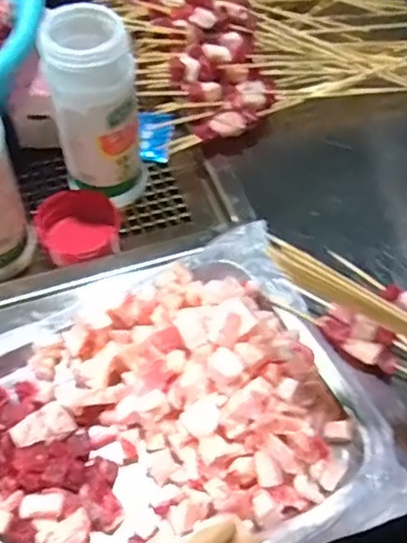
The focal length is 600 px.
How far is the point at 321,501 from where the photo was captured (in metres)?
0.361

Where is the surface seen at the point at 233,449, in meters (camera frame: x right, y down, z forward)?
(0.018, 0.107, 0.361)

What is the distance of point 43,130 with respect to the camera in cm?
53.1

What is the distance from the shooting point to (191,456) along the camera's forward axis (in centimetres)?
37.5

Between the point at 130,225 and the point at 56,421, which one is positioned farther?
the point at 130,225

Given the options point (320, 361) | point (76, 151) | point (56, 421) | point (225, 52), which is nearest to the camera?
point (56, 421)

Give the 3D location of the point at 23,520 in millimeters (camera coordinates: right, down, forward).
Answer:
(-104, 143, 351)

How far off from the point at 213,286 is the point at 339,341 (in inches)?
3.86

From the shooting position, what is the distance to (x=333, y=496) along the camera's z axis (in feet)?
1.189

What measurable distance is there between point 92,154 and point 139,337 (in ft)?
0.513

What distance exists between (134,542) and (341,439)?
0.142 meters

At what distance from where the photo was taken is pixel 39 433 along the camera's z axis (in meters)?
0.370

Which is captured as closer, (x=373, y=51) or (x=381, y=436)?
(x=381, y=436)

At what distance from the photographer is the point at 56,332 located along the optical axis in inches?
16.38

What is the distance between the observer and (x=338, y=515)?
1.166 feet

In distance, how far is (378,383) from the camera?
42.4 cm

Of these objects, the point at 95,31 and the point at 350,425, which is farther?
the point at 95,31

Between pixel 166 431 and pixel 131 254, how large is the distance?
5.95 inches

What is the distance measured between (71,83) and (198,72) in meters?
0.150

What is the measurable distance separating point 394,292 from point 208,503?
0.207 metres

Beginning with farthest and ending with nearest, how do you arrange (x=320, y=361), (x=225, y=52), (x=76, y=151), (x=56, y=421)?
(x=225, y=52), (x=76, y=151), (x=320, y=361), (x=56, y=421)

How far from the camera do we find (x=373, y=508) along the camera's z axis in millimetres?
362

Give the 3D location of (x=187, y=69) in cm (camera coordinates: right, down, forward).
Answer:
(-1.4, -18.0, 53.4)
